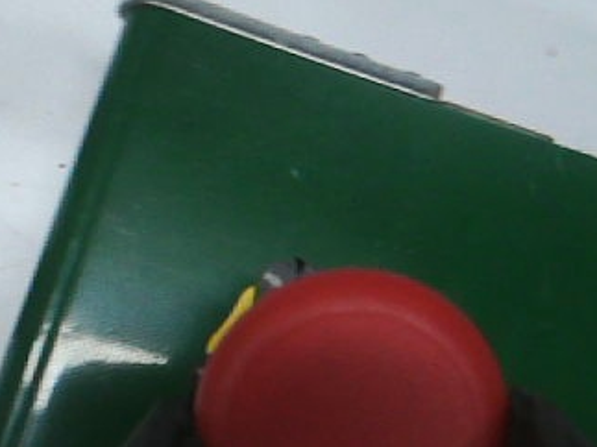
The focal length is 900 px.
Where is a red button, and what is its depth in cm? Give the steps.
Pixel: (352, 398)
Opposite edges: (200, 433), (503, 433)
Apparent size = 503 − 200 = 303 px
Real size ≈ 3.9 cm
Depth = focal length × real size ÷ apparent size = 900 × 3.9 ÷ 303 = 11.6 cm
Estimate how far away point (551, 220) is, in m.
0.230
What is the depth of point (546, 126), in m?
0.312
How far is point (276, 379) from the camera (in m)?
0.114
